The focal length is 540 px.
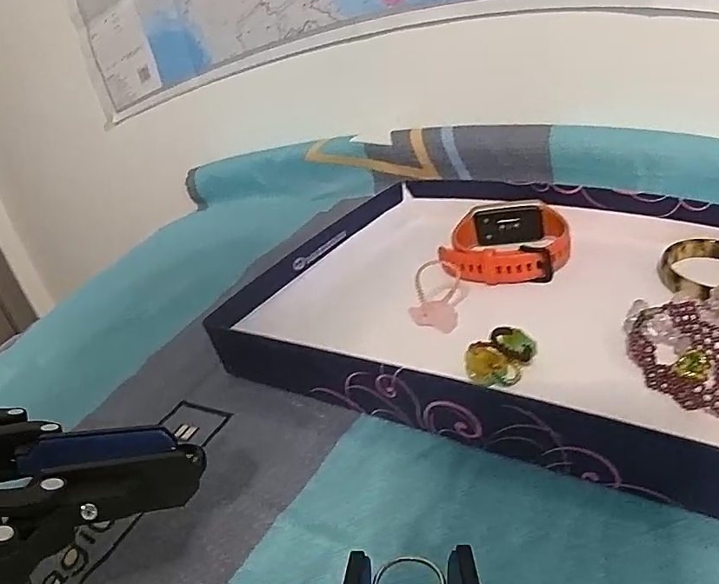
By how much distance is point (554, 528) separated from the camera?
0.142 metres

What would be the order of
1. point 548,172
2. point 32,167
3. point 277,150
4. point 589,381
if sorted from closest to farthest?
1. point 589,381
2. point 548,172
3. point 277,150
4. point 32,167

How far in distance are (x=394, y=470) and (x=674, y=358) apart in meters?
0.121

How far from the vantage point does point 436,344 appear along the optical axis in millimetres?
239

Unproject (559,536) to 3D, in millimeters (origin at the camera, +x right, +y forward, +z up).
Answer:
(60, 138, -71)

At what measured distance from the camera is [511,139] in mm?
392

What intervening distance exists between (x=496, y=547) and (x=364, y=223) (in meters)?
0.240

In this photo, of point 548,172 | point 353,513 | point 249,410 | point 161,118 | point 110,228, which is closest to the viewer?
point 353,513

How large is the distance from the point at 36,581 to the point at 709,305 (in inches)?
12.48

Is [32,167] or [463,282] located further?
[32,167]

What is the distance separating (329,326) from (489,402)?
0.131 m

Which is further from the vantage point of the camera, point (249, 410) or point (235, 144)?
point (235, 144)

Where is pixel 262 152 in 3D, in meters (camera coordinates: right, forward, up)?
(-0.104, 0.561, 0.155)

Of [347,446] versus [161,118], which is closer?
[347,446]

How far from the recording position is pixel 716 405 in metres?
0.156

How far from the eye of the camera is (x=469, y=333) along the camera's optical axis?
0.240 meters

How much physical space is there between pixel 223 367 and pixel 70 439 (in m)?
0.120

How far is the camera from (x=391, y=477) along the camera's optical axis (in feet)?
0.588

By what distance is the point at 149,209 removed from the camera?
2.558 feet

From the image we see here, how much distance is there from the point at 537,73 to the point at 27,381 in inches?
17.66

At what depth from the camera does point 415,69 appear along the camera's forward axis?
1.419 feet

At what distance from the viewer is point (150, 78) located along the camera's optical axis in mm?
624

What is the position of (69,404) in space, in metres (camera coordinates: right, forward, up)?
(-0.186, 0.299, -0.060)
